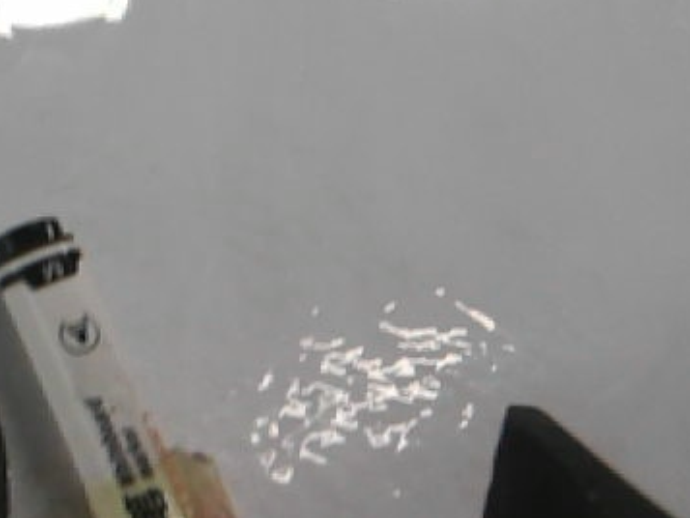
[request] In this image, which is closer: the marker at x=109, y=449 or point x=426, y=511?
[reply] marker at x=109, y=449
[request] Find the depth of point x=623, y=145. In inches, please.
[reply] 11.8
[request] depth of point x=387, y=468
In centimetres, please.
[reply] 21.3
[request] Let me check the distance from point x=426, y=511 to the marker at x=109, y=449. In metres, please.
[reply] 0.083
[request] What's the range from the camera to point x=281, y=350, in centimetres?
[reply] 20.5
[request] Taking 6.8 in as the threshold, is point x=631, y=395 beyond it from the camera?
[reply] Yes
